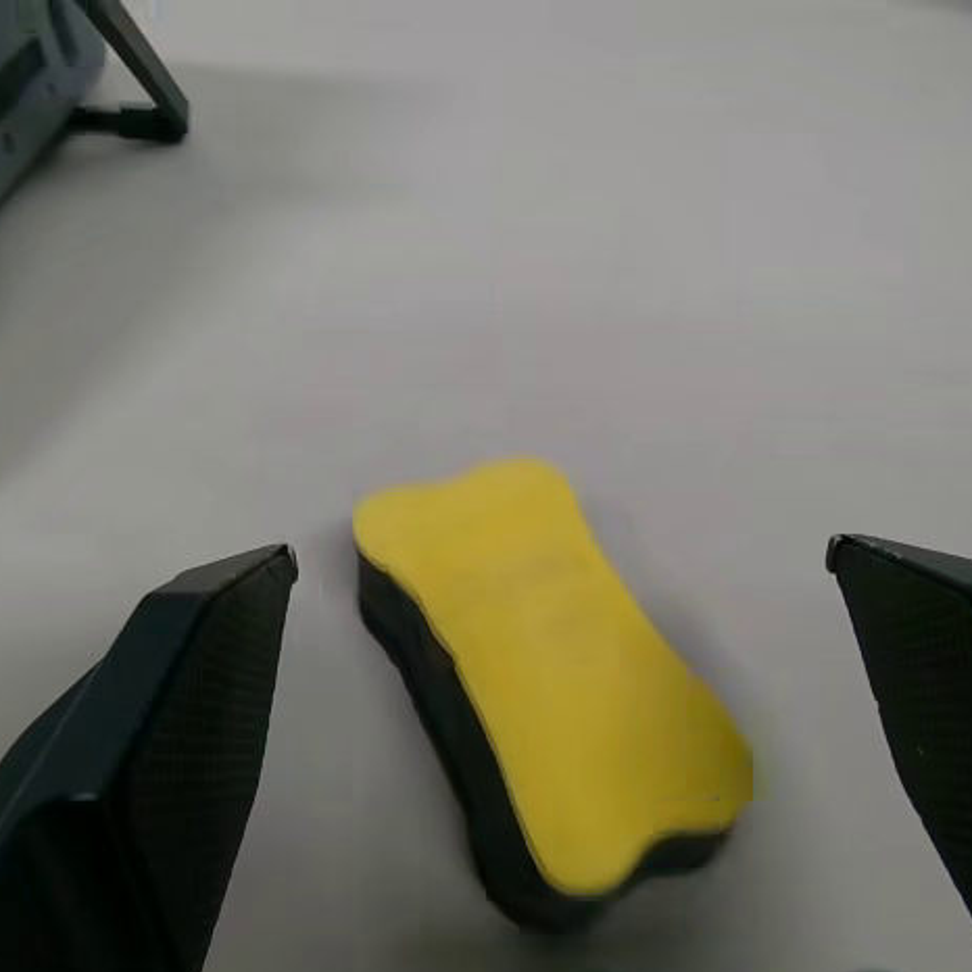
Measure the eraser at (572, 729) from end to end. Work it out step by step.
Physical size ~ 6.7 cm
Opposite edges: (448, 480), (647, 878)
Size in the image = sqrt((647 - 448)**2 + (878 - 480)**2) = 445 px
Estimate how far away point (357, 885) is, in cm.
10.3
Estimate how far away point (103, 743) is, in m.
0.060
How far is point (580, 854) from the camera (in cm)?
9.4
